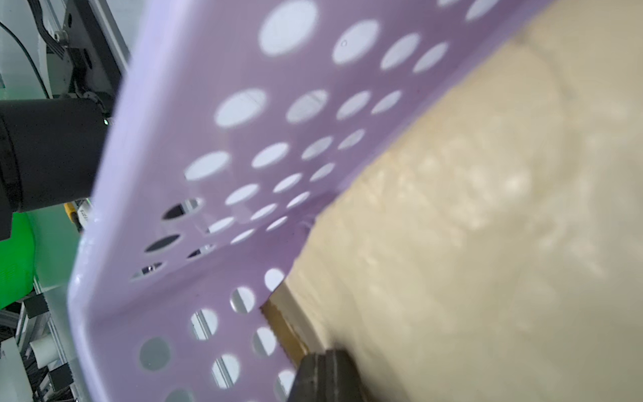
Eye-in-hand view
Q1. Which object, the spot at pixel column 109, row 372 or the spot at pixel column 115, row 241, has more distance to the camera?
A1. the spot at pixel column 109, row 372

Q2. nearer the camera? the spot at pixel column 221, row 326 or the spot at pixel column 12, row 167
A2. the spot at pixel column 221, row 326

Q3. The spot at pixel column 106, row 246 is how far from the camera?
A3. approximately 6.8 cm

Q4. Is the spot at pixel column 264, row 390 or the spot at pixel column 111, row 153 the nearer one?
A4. the spot at pixel column 111, row 153

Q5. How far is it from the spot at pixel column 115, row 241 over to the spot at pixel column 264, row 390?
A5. approximately 6.5 cm

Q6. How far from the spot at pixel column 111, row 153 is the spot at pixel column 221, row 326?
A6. approximately 7.1 cm

